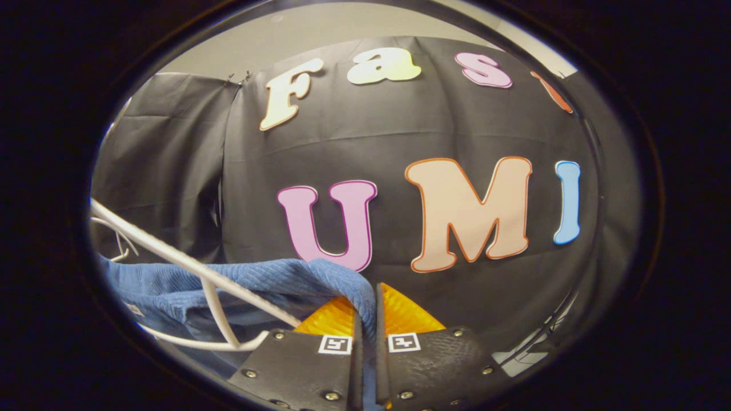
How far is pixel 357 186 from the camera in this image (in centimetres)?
46.0

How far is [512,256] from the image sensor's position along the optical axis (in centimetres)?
39.2

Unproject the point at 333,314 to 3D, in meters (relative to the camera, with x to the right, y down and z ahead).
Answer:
(-0.022, 0.075, 0.097)

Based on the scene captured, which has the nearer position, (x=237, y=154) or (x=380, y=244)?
(x=380, y=244)

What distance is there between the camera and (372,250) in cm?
47.3

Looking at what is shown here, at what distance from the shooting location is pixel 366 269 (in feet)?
1.585

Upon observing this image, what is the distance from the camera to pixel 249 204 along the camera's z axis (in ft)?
1.842

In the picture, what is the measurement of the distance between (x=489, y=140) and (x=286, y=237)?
2.268 feet

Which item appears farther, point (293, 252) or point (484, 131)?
point (293, 252)

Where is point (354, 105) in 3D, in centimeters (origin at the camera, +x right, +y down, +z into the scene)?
(-3.7, -36.1, 46.6)

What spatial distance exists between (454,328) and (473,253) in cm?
42.6

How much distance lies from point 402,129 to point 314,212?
35.8 cm

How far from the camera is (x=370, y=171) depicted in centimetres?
45.7

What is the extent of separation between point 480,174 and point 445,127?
0.171 m

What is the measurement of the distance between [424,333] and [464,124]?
0.530 meters

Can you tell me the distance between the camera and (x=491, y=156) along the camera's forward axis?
0.382m

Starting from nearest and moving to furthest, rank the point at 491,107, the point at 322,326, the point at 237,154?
the point at 322,326
the point at 491,107
the point at 237,154

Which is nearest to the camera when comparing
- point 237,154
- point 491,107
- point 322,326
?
point 322,326

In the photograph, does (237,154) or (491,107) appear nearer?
(491,107)

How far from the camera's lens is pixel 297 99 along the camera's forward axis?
50.8 centimetres

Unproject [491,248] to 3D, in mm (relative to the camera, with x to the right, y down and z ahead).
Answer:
(341, 116, 403)

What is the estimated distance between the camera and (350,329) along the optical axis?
0.080m

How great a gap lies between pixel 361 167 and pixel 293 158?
0.744 feet
